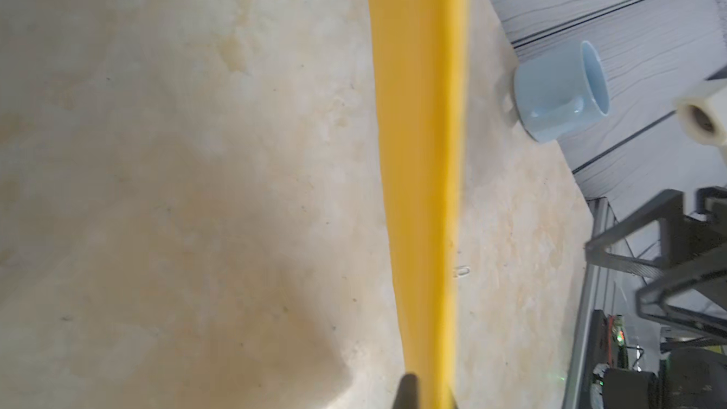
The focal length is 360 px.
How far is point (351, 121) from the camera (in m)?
0.253
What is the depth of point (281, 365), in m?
0.186
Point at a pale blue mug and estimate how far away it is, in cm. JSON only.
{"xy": [563, 100], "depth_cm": 41.0}
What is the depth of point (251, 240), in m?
0.188
